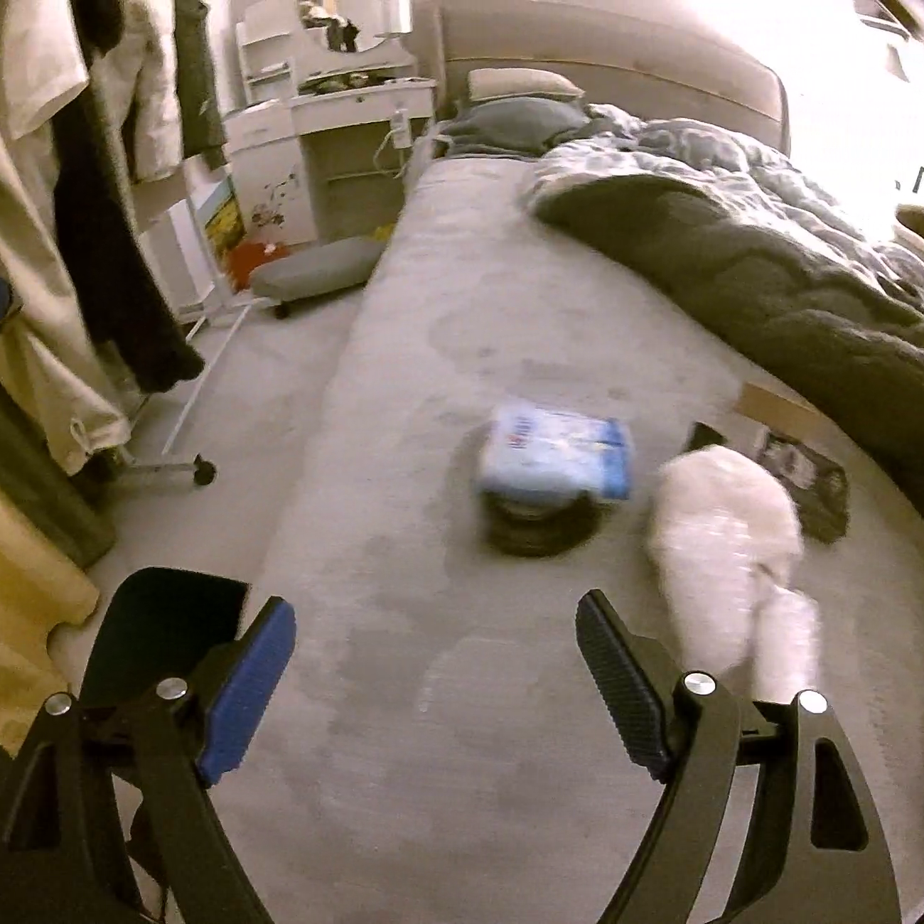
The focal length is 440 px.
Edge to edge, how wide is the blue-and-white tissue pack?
~7.1 cm.
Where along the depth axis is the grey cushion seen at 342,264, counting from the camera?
~123.4 cm.
